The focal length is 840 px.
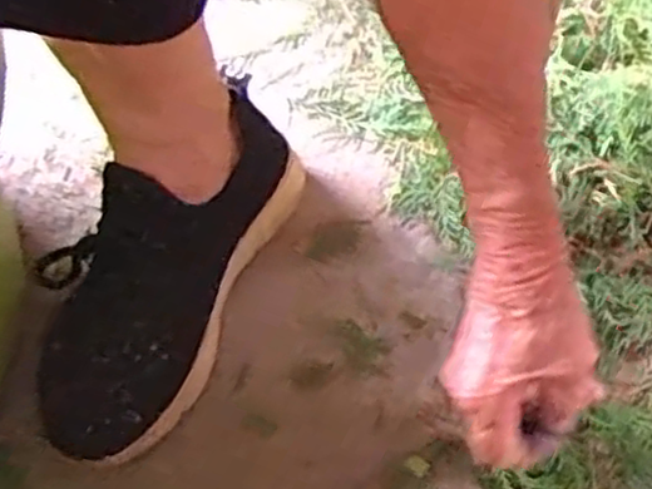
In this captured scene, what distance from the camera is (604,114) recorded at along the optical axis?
1.712 ft

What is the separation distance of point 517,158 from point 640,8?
0.291m

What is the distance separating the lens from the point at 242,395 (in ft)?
1.655

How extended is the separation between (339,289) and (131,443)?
0.152m

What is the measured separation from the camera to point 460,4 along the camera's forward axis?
0.310 metres

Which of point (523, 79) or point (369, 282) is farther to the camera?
point (369, 282)

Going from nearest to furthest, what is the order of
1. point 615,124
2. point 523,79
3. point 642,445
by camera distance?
point 523,79 < point 642,445 < point 615,124

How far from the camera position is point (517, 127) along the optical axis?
1.120ft

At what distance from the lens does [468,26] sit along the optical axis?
314 millimetres

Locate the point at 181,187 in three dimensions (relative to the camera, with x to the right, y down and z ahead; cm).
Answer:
(-7.4, -2.9, 47.6)

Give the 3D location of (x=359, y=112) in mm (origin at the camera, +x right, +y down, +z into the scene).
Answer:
(26, -93, 607)

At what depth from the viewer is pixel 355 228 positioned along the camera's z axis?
563mm

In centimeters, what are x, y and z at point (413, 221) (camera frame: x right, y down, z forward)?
(5.8, -1.5, 55.5)

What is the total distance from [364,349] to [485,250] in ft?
0.524

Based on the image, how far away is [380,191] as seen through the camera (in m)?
0.573

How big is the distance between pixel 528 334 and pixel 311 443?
17.2 centimetres

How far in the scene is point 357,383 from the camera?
0.499m

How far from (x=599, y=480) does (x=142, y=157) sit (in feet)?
1.011

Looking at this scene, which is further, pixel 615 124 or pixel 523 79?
pixel 615 124

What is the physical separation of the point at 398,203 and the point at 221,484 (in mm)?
212

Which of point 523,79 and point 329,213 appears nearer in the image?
point 523,79

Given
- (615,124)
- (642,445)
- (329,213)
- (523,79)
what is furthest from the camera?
(329,213)

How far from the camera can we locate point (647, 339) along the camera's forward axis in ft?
1.608
